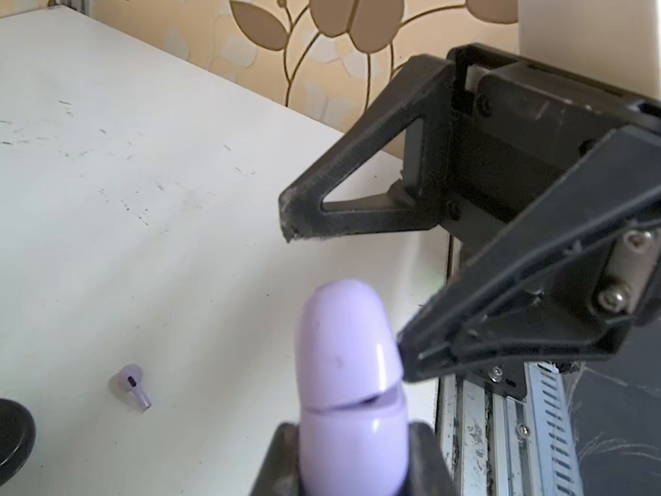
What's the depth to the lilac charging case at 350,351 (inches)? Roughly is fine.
3 inches or so.
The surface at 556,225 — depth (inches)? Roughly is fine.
Maybe 4 inches.
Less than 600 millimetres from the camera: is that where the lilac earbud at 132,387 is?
Yes
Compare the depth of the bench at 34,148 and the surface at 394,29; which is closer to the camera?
The bench at 34,148 sits closer.
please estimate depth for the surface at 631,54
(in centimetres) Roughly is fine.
12 centimetres.
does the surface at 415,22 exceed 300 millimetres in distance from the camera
Yes
